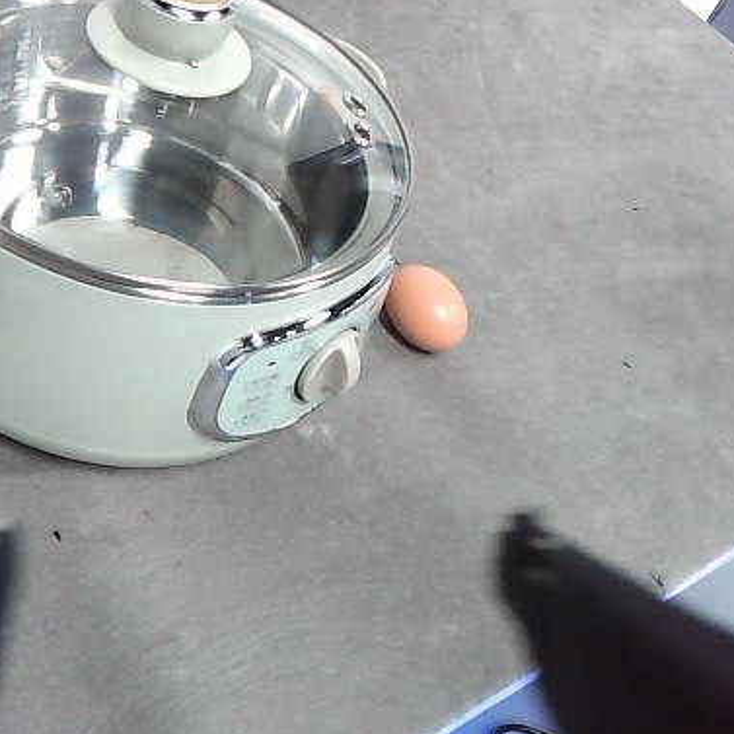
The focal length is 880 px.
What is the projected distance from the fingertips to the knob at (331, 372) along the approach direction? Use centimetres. 25.3 centimetres
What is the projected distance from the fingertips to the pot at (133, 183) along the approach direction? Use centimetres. 40.2 centimetres
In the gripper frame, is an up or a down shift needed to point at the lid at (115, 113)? up
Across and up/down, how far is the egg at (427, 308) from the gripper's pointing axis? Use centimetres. 9.8 centimetres to the right and 7.7 centimetres down
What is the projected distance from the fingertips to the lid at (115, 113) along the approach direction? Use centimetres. 37.9 centimetres
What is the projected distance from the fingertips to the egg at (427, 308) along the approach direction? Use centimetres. 38.6 centimetres
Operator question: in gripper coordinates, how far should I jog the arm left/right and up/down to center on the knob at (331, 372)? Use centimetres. 3.1 centimetres to the right and 6.8 centimetres down
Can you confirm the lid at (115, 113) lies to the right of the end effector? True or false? false
